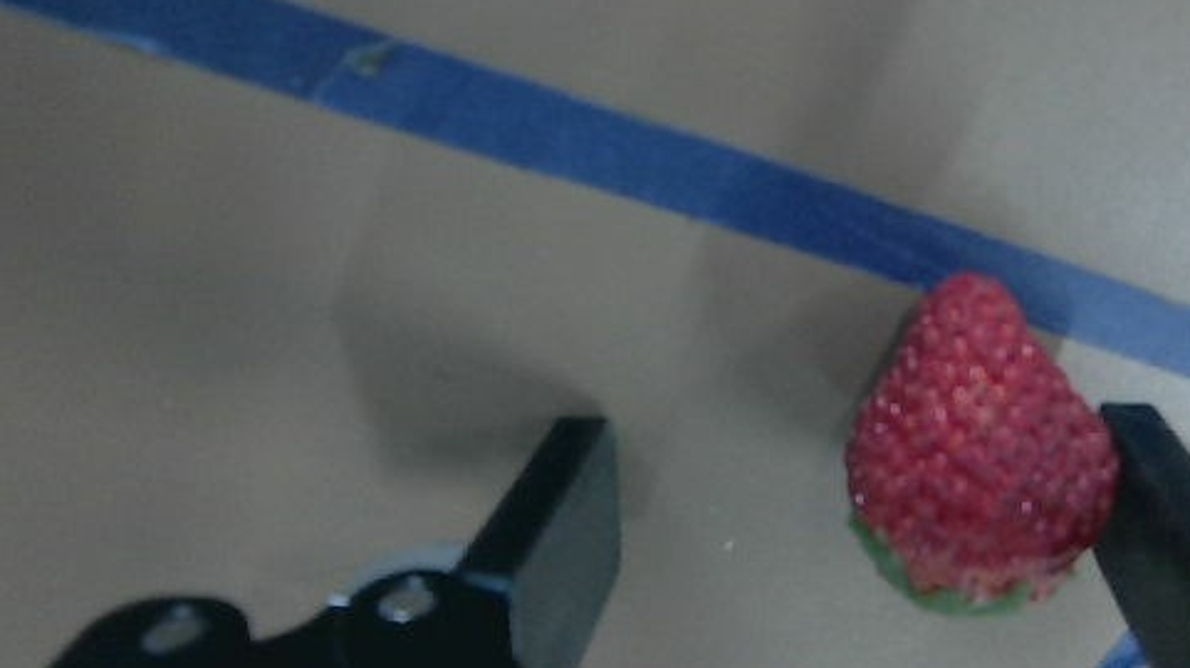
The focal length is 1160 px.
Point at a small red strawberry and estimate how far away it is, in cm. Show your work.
Location: (983, 463)
Edges: (893, 357), (1056, 584)
Size in the image = √((1056 − 893)² + (584 − 357)²) = 279 px
Physical size ≈ 3.2 cm
Distance from the camera = focal length × physical size / size in the image = 1160 × 3.2 / 279 = 13.3 cm
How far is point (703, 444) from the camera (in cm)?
14.9
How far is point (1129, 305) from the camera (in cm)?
15.0
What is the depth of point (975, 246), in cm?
14.1
